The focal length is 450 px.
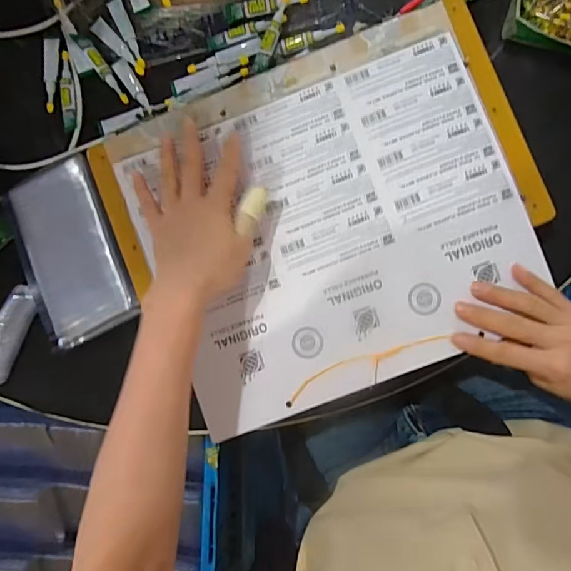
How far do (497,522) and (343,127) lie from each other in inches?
12.49

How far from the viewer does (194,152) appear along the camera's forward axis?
395 mm

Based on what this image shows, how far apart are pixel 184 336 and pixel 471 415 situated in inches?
11.15

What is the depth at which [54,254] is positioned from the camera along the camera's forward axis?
1.474ft

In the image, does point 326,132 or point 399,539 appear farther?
point 326,132

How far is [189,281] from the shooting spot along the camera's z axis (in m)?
0.354

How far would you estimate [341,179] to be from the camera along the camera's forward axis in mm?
400

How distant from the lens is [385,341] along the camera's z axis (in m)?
0.393

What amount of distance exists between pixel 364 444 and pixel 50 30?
0.531m

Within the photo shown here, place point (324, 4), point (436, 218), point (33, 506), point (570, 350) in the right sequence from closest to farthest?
point (570, 350) → point (436, 218) → point (324, 4) → point (33, 506)

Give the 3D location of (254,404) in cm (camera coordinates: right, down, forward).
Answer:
(-2.6, 10.4, 40.7)

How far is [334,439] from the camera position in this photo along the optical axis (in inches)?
19.45

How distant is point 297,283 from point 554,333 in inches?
8.31

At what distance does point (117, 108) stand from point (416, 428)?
0.434 m

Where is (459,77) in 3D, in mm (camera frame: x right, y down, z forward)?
(153, -183, 383)

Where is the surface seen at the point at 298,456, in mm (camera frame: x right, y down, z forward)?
(16, 187, 506)

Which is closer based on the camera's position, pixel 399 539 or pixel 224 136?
pixel 399 539

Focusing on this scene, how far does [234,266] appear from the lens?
368mm

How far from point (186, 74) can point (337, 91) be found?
15.8 cm

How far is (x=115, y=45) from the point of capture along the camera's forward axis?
452 millimetres

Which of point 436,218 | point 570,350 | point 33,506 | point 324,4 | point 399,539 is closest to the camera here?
point 399,539

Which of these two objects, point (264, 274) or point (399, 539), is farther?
point (264, 274)

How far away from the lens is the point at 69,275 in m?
0.451
